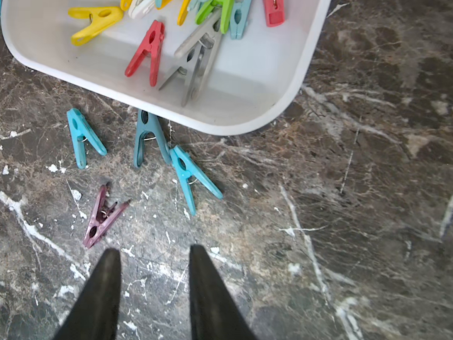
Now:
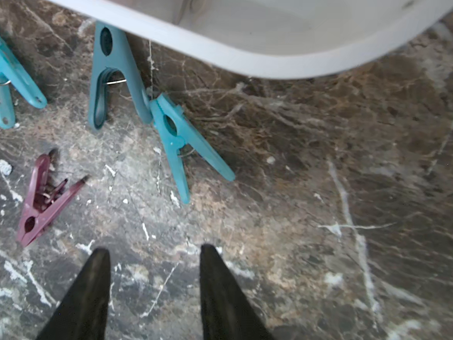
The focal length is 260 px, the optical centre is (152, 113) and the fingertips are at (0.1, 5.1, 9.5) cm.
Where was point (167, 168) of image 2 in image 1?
[181, 192]
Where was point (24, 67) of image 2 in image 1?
[94, 130]
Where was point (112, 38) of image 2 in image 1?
[148, 113]
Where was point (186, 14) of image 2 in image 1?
[189, 101]
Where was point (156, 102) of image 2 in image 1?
[173, 150]
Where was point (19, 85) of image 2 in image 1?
[92, 141]
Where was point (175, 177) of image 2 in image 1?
[186, 198]
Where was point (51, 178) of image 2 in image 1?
[107, 201]
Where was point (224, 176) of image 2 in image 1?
[217, 197]
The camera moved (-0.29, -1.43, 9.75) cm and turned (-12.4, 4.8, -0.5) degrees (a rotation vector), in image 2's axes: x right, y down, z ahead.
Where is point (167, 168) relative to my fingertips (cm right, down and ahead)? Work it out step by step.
In image 1: (181, 192)
Lens distortion: small, but non-square pixels can throw off triangulation
Depth ≈ 14.9 cm
Right of the camera ≈ 0.8 cm
Down from the camera ≈ 2.9 cm
Offset = (right, down, depth) - fingertips = (0.8, 2.9, 14.9) - (0.1, 5.1, 9.5) = (0.7, -2.2, 5.4) cm
Would closing now pinch that exact spot? no
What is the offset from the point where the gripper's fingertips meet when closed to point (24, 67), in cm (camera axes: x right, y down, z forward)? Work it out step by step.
In image 1: (94, 130)
Lens distortion: small
Corrected for the turn = (94, 130) rotated by (12.4, -4.8, 0.5) degrees = (70, 72)
Parallax in x = 70 - 24 = 46 px
Pixels from centre = 70 - 152 = -82 px
Depth = (focal length · move right - pixels from centre · move ahead) / parallax = (260 · (-0.29) - (-82) · 9.75) / 46 = (-75.4 - (-799.5)) / 46 = 724.1 / 46 = 15.7 cm
Right of the camera ≈ -7.8 cm
Down from the camera ≈ -2.6 cm
Offset = (right, down, depth) - fingertips = (-7.8, -2.6, 15.7) - (0.1, 5.1, 9.5) = (-7.9, -7.7, 6.2) cm
Would closing now pinch that exact spot? no
